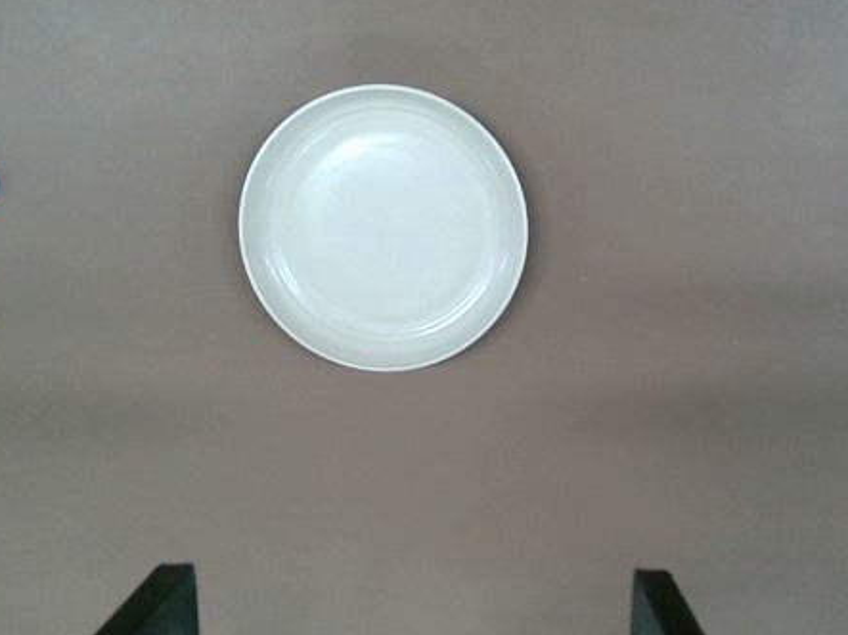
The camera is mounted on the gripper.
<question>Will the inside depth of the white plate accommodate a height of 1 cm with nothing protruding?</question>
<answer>yes</answer>
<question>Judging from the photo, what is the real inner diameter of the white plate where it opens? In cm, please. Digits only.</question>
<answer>18</answer>
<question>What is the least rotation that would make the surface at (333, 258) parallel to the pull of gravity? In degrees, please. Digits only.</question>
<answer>88</answer>
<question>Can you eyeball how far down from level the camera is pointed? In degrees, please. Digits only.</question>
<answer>75</answer>
